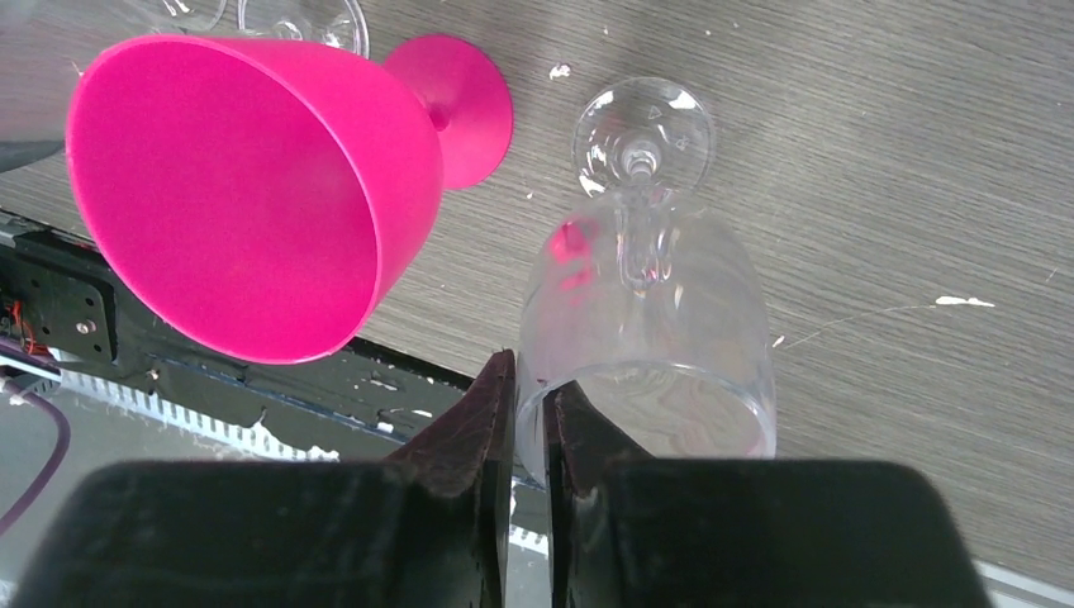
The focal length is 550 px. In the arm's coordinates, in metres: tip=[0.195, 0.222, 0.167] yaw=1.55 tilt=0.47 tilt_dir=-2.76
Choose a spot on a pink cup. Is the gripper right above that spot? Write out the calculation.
Pink cup: pixel (262, 174)
Going straight down, the gripper lands at: (593, 210)
Error right in the picture ~ -0.099 m
Error up in the picture ~ 0.041 m
Picture right, in the arm's axes = (cos(yaw), sin(yaw)) = (cos(1.55), sin(1.55)) = (0.021, 1.000)
Picture up, in the arm's axes = (-sin(yaw), cos(yaw)) = (-1.000, 0.021)
Move = error right * picture right + error up * picture up = -0.099 * (0.021, 1.000) + 0.041 * (-1.000, 0.021) = (-0.043, -0.098) m
Goal = tip + move = (0.195, 0.222) + (-0.043, -0.098) = (0.152, 0.124) m
Length of the move = sqrt((-0.043)**2 + (-0.098)**2) = 0.107 m
Lined up (within 0.02 m)? 0.107 >= 0.02, so no
